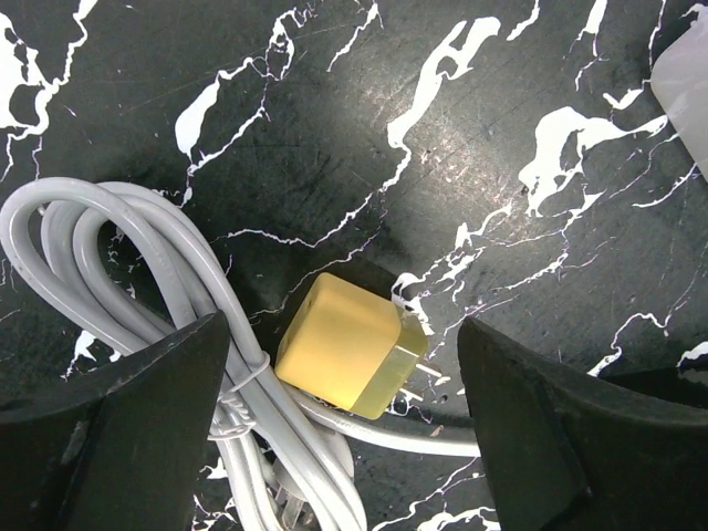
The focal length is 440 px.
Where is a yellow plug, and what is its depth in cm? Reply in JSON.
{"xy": [350, 349], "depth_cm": 15.2}
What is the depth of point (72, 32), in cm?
13.5
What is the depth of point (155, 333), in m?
0.153
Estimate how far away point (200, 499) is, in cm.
21.0
